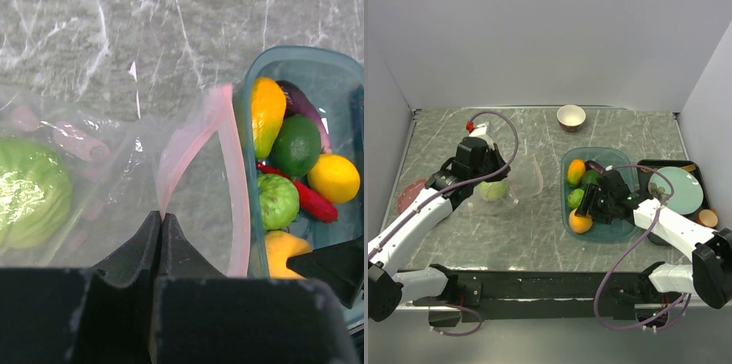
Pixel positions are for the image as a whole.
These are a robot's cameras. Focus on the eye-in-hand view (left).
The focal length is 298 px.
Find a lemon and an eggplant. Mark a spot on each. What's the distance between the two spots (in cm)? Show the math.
Lemon: pixel (333, 178), depth ≈ 42.3 cm
Eggplant: pixel (303, 99), depth ≈ 42.0 cm
Difference in the image plane ≈ 12.2 cm
Depth difference = 42.3 - 42.0 = 0.3 cm
Total distance = sqrt(difference in the image plane^2 + depth difference^2) = sqrt(12.2^2 + 0.3^2) = 12.2 cm
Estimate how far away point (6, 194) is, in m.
0.285
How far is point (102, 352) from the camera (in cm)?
4.5
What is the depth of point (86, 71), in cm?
34.0
